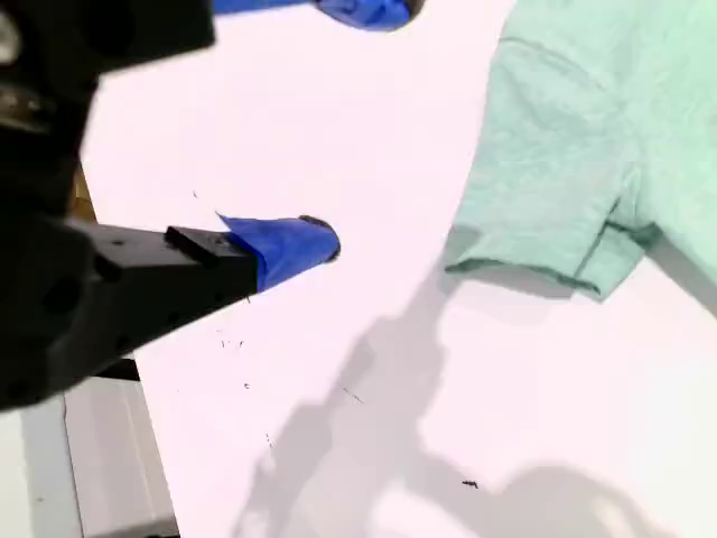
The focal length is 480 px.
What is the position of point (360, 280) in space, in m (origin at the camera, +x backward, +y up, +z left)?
(-0.210, -0.010, 0.010)

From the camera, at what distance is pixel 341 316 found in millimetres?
212

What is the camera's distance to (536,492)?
144 mm

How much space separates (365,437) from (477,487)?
0.048 meters

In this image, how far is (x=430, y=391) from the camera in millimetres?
175

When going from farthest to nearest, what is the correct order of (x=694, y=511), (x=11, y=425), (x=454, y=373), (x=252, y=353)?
(x=11, y=425) > (x=252, y=353) > (x=454, y=373) > (x=694, y=511)

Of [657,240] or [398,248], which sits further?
[398,248]

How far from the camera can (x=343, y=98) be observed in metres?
0.250

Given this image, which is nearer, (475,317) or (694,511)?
(694,511)

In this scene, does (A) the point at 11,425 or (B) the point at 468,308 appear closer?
(B) the point at 468,308

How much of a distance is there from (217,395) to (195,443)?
29mm

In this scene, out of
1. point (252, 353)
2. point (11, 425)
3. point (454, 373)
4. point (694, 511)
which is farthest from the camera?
point (11, 425)

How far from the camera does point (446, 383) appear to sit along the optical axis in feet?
0.563

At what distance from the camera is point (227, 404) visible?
0.241 metres

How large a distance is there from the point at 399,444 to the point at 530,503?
0.163 ft

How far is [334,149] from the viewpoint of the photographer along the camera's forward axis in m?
0.244

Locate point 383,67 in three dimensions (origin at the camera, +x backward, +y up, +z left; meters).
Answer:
(-0.235, 0.102, 0.000)

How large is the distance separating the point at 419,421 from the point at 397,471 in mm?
21

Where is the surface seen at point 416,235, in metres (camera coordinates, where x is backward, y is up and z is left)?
(-0.197, 0.011, -0.013)

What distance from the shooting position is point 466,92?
20.0 cm

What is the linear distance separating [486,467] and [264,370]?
0.119 m

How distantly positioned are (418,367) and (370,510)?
0.058 metres

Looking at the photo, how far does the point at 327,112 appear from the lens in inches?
10.02
